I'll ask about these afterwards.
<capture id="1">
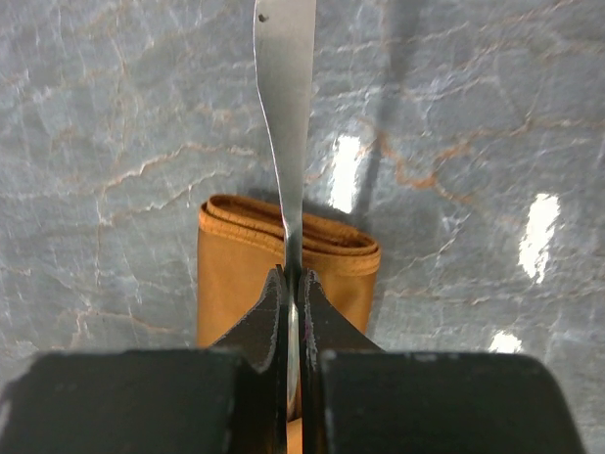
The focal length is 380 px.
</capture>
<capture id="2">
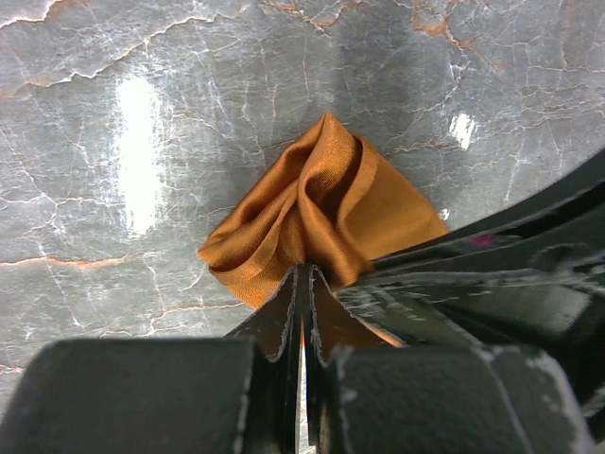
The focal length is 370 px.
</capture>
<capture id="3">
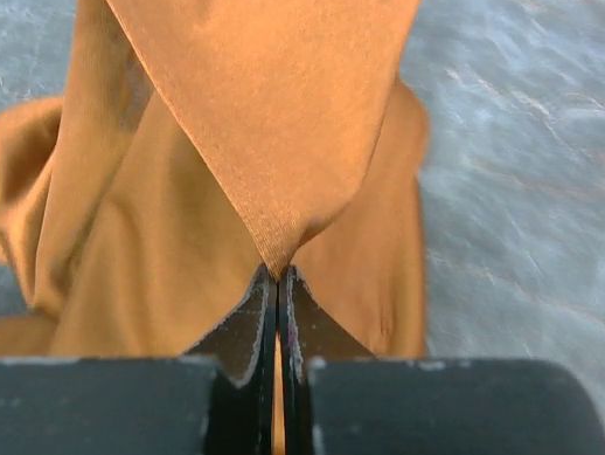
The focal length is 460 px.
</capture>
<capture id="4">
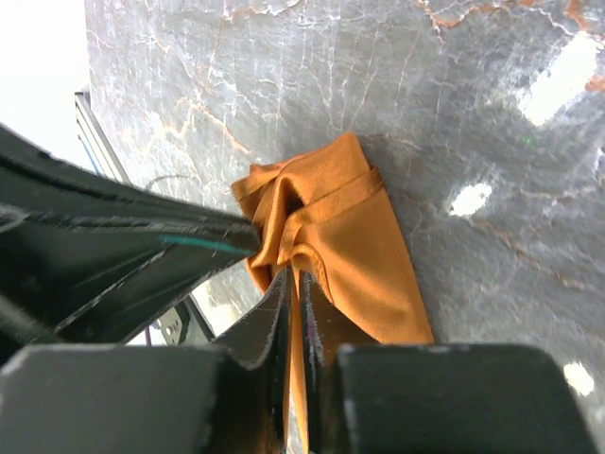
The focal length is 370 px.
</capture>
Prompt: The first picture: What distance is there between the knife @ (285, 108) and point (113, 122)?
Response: Roughly 0.124 metres

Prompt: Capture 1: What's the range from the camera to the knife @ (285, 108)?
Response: Roughly 0.134 metres

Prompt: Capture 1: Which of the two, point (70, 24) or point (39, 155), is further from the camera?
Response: Point (39, 155)

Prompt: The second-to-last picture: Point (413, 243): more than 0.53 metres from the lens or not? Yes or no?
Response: No

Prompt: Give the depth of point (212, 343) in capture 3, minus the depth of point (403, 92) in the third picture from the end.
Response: -0.076 metres

